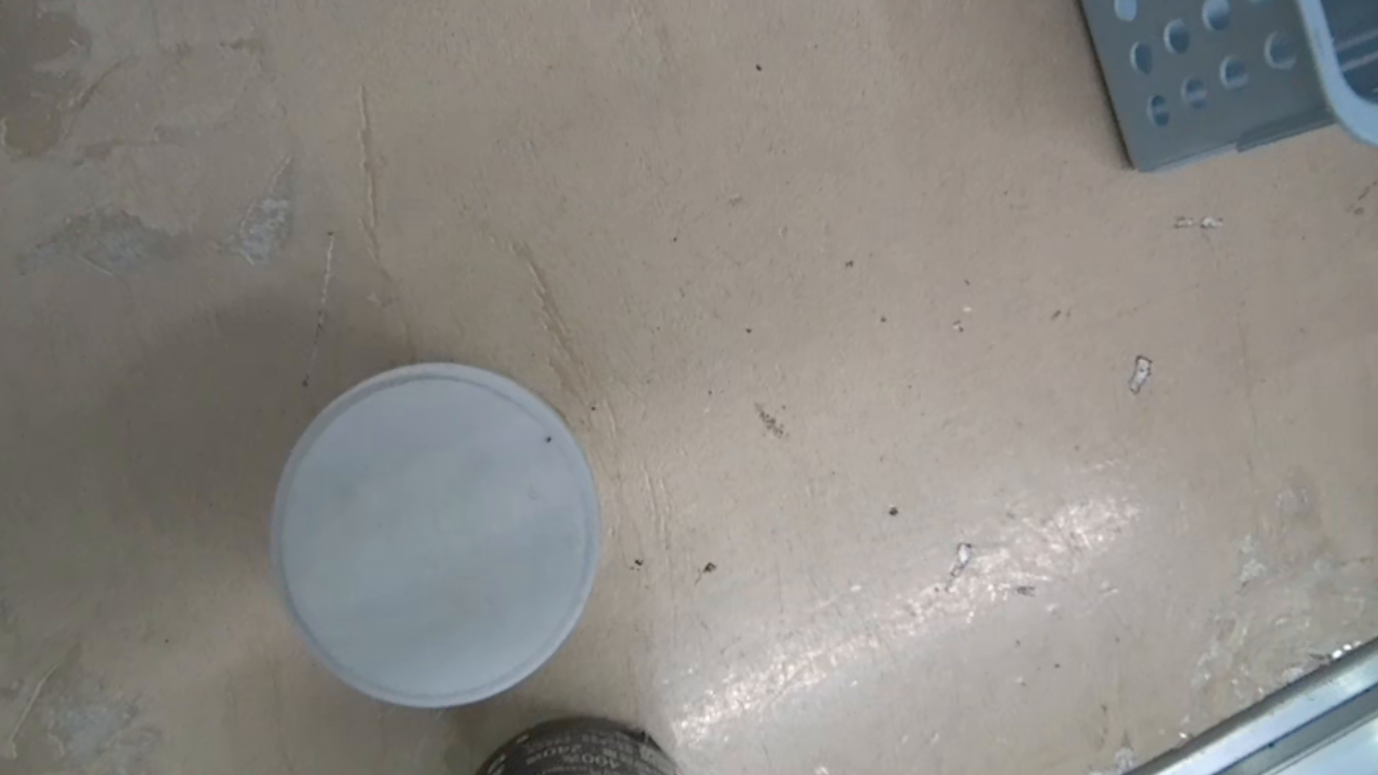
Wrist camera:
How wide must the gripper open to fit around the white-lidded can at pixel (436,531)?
about 6.4 centimeters
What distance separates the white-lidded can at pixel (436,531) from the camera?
about 17.7 centimeters
